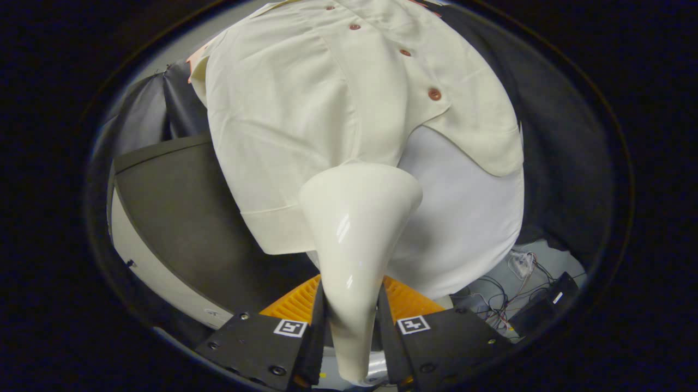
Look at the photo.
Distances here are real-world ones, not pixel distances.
point column 369, row 272 to point column 321, row 327 dist - 0.052m.
point column 351, row 323 depth value - 0.094m.
depth reading for point column 369, row 272 - 0.109m.
point column 332, row 302 distance from viewpoint - 0.102m.
sensor-to-point column 321, row 327 distance - 0.072m.
spatial distance point column 351, row 323 to point column 314, row 323 - 0.035m.
distant one of point column 314, row 323, point column 301, row 294 - Point column 301, row 294.
sensor-to-point column 414, row 320 distance - 0.063m.
